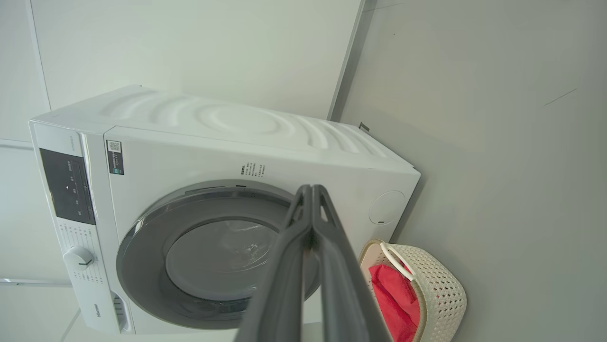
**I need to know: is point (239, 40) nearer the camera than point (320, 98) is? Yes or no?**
Yes.

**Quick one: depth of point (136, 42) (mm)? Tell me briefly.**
645 mm from the camera.

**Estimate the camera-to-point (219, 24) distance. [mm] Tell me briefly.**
675 mm.

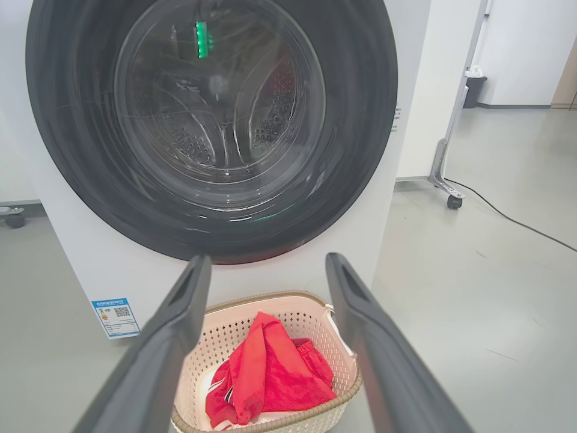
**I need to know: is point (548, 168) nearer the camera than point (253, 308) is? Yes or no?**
No.

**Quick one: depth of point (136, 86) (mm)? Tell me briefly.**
382 mm from the camera.

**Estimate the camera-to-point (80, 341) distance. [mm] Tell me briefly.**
579 mm.

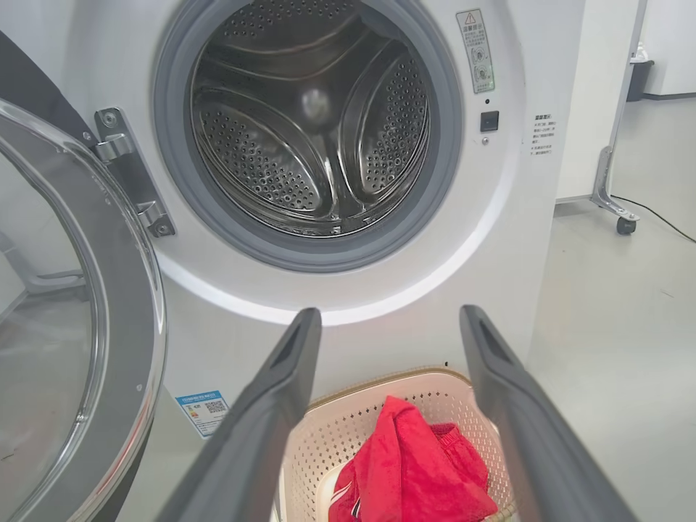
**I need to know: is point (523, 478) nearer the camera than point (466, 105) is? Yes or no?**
Yes.

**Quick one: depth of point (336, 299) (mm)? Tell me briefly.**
493 mm from the camera.

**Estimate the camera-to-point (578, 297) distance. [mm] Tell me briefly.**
773 mm.

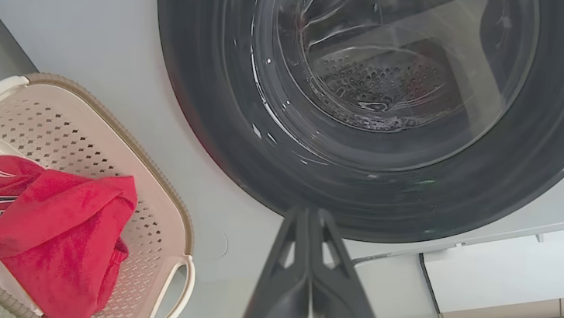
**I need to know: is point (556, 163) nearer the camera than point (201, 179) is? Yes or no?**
Yes.

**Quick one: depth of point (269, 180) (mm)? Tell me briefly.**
456 mm from the camera.

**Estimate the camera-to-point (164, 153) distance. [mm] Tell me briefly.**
510 mm.

